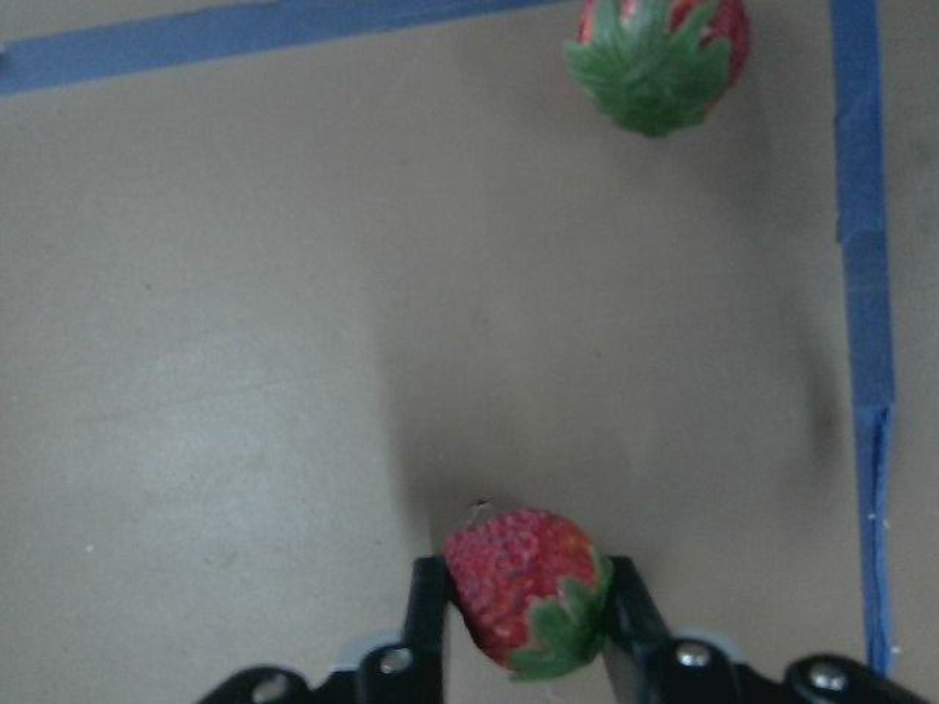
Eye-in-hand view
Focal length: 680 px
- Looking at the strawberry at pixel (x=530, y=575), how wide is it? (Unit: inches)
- 1.2in
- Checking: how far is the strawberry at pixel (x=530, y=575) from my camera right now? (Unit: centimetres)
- 13.1cm
